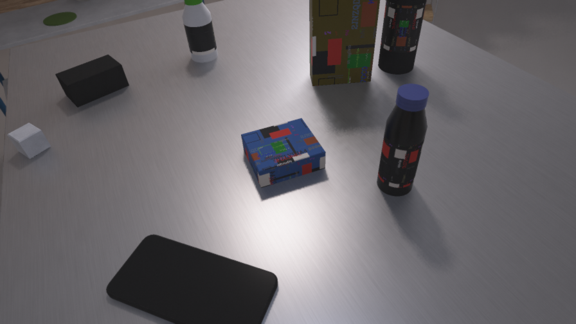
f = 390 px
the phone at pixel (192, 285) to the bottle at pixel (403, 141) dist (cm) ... 25.4
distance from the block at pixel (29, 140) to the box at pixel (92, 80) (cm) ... 14.4
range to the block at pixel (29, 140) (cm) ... 52.3
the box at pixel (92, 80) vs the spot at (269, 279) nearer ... spot at (269, 279)
